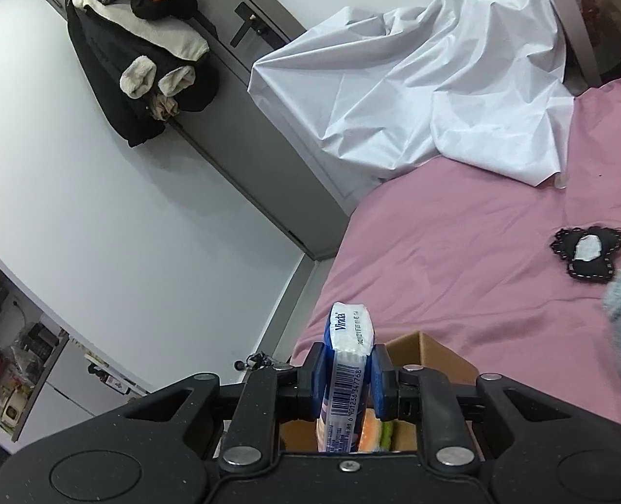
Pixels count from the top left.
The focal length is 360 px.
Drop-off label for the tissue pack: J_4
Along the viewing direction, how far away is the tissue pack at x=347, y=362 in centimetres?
12.0
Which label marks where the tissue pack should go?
J_4
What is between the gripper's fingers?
A Vinda tissue pack
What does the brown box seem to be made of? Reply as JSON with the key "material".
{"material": "cardboard"}
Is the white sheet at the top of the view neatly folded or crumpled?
Crumpled
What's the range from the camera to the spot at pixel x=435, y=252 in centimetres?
42.8
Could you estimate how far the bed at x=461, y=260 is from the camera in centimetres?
38.1
